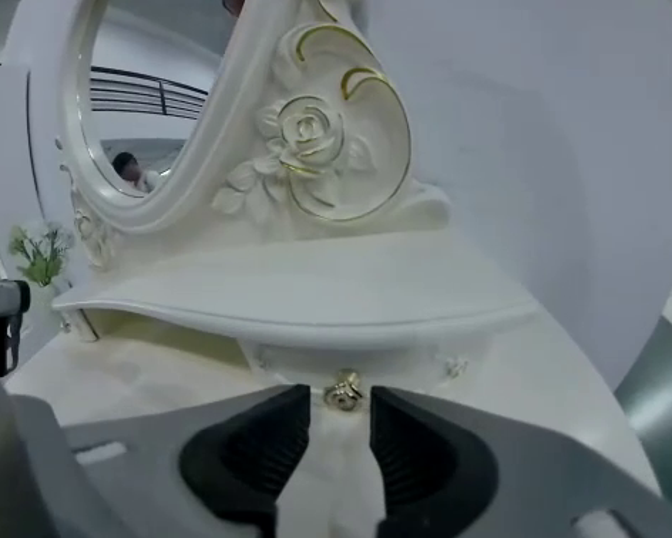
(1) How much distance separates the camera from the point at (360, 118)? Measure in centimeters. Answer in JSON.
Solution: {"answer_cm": 16.2}
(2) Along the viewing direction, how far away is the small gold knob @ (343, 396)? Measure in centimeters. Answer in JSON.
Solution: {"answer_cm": 12.0}
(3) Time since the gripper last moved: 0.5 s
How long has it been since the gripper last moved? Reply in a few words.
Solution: 0.5 s
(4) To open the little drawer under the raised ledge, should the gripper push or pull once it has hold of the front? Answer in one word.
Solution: Pull
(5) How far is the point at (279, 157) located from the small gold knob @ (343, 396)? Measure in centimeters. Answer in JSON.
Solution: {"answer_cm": 20.2}
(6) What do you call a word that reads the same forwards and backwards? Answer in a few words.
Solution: A palindrome
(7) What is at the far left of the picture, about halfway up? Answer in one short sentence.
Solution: It is a bunch of white flowers with green leaves.
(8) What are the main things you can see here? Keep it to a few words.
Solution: Dressing table, mirror, knob, flowers, gripper
